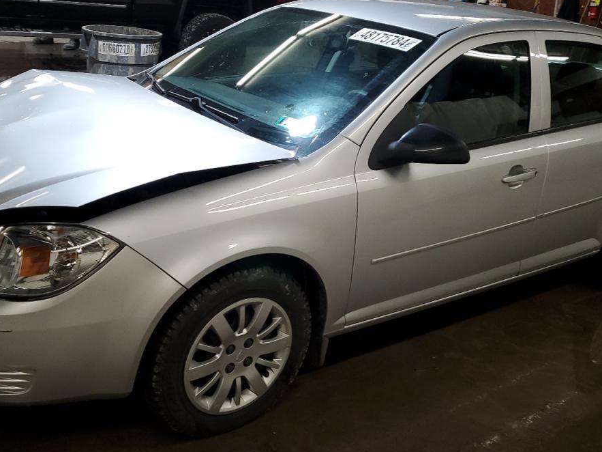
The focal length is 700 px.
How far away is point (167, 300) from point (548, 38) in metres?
2.15

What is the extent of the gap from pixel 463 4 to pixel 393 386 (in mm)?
1990

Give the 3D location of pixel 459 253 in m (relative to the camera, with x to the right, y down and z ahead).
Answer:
(0.65, 0.11, 2.86)

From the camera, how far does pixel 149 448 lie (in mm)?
2294

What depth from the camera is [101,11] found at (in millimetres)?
7526

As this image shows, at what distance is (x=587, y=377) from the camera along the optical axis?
3076 millimetres

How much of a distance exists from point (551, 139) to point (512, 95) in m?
0.27

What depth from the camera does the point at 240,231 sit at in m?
2.16

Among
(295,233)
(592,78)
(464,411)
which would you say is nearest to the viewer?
(295,233)

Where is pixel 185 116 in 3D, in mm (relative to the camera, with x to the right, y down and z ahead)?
(-440, -418, 2626)

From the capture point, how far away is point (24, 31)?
7.28 metres

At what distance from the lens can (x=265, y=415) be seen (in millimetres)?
2548

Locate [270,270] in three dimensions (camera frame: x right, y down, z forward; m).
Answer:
(-0.10, 0.14, 2.29)

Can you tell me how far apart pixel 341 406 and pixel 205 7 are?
6471 mm

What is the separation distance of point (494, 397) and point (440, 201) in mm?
838

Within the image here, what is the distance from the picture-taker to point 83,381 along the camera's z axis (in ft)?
6.68

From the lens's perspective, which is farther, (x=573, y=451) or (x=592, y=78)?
(x=592, y=78)

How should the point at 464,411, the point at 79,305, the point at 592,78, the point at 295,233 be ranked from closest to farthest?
1. the point at 79,305
2. the point at 295,233
3. the point at 464,411
4. the point at 592,78

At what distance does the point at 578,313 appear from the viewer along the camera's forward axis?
365 cm

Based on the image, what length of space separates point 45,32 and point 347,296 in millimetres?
6120

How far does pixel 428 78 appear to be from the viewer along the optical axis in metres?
2.64

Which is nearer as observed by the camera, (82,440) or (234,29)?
(82,440)
